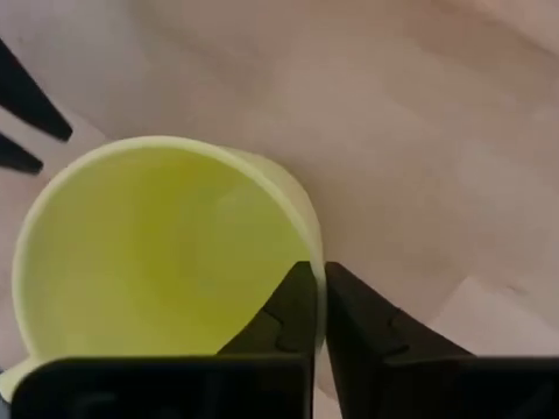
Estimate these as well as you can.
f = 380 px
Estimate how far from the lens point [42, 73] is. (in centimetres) 23.1cm
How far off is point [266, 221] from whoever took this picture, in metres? 0.169m
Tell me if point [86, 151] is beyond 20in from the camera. no
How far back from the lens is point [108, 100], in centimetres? 21.8cm
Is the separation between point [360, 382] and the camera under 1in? no
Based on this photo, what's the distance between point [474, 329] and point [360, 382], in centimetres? 12.5cm
